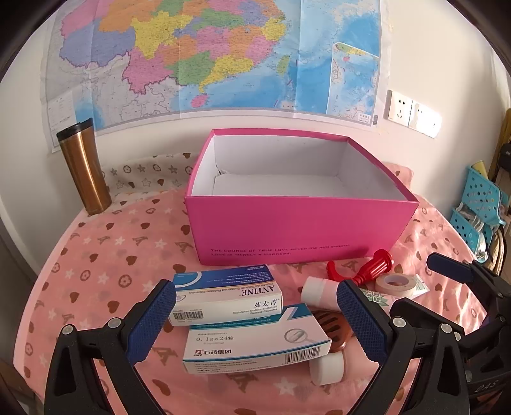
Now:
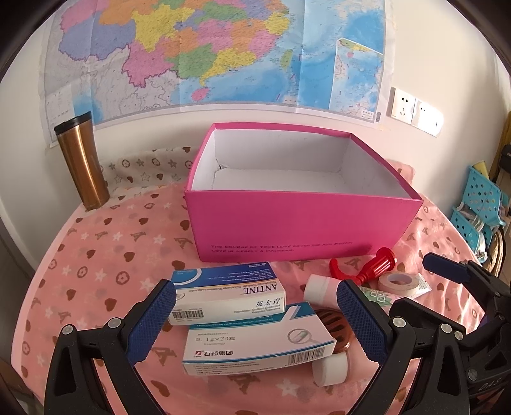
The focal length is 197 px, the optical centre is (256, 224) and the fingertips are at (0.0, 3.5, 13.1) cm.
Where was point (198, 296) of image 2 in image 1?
[198, 297]
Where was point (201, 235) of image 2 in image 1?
[201, 239]
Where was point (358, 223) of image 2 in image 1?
[354, 227]
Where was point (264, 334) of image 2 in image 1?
[262, 333]
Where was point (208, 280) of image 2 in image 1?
[208, 282]
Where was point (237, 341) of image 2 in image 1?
[235, 341]
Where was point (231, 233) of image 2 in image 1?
[230, 237]
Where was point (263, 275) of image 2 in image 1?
[260, 277]
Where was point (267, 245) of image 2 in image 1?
[265, 249]
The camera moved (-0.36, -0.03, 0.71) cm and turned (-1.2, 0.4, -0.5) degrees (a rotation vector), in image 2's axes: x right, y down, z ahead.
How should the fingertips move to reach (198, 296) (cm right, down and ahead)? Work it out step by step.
Same point in image 1: (198, 297)
Lens distortion: small
Corrected for the turn = (198, 297) rotated by (1.2, -0.4, 0.5) degrees = (196, 292)
Parallax in y = 292 - 296 = -4 px, too small to triangulate
Estimated depth ≈ 15.9 cm
Right of the camera ≈ -5.0 cm
Down from the camera ≈ 6.3 cm
Offset = (right, down, depth) - fingertips = (-5.0, 6.3, 15.9) - (0.0, 3.5, 13.1) = (-5.0, 2.8, 2.8) cm
Between the fingers? no
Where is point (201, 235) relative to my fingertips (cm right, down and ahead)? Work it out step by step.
Same point in image 1: (201, 239)
Lens distortion: small
Corrected for the turn = (201, 239) rotated by (1.2, -0.4, 0.5) degrees = (199, 234)
Parallax in x = 199 - 201 = -2 px, too small to triangulate
Estimated depth ≈ 20.4 cm
Right of the camera = (x - centre x) * depth / focal length = (201 - 256) * 20.4 / 197 = -5.7 cm
Down from the camera = (y - centre y) * depth / focal length = (235 - 224) * 20.4 / 197 = 1.1 cm
Offset = (right, down, depth) - fingertips = (-5.7, 1.1, 20.4) - (0.0, 3.5, 13.1) = (-5.7, -2.4, 7.3) cm
Between the fingers? no
